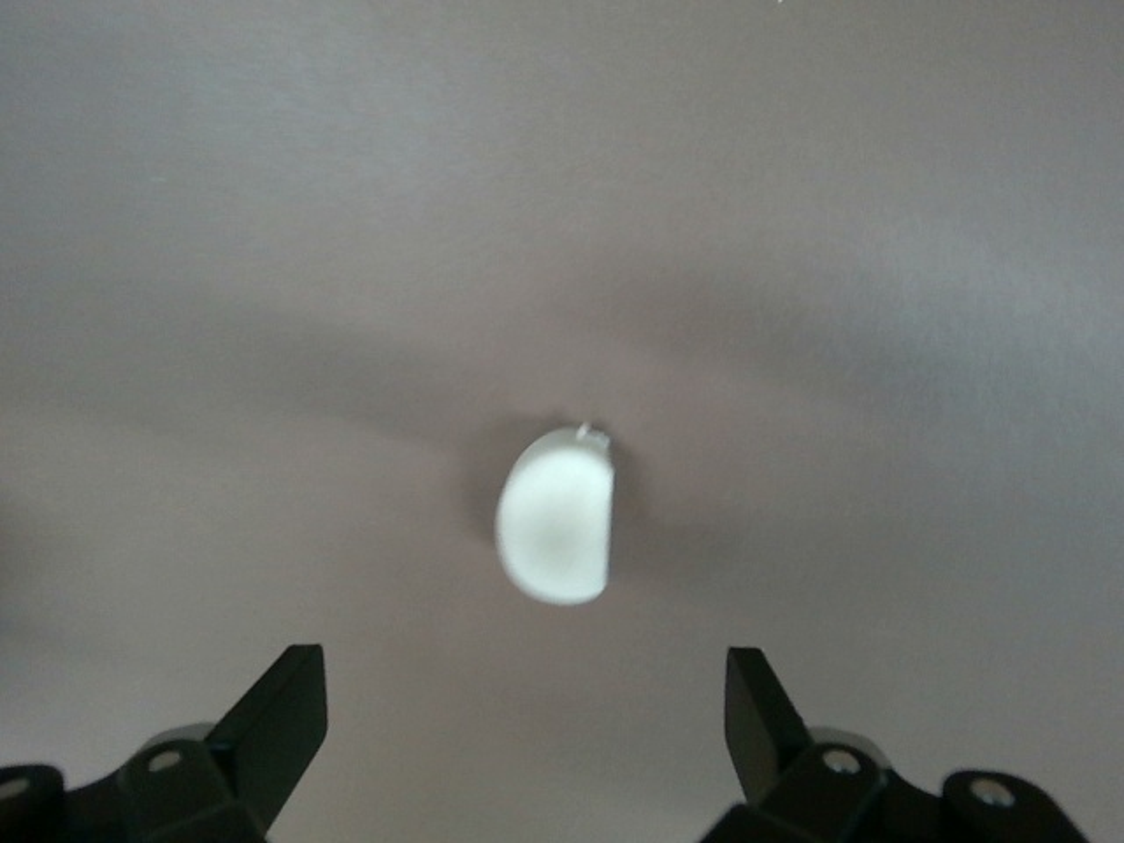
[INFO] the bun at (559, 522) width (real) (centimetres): 4.1
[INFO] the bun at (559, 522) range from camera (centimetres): 24.7
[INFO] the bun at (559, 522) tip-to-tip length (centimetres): 6.5
